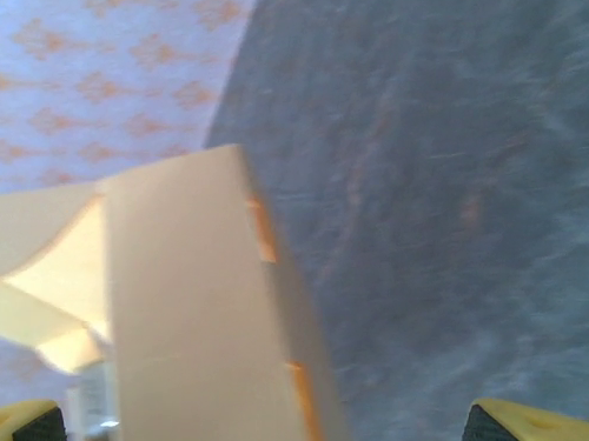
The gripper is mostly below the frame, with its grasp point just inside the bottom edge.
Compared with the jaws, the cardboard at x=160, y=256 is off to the left.
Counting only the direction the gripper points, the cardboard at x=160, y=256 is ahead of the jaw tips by 3.4 cm.
